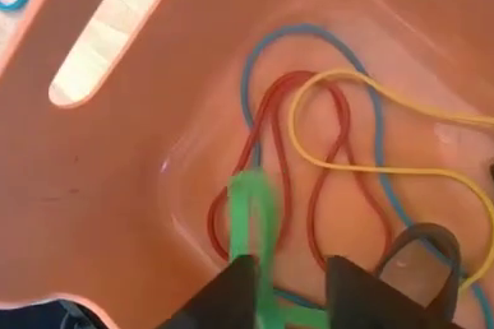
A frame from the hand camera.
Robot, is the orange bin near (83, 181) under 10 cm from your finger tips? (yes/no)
Yes.

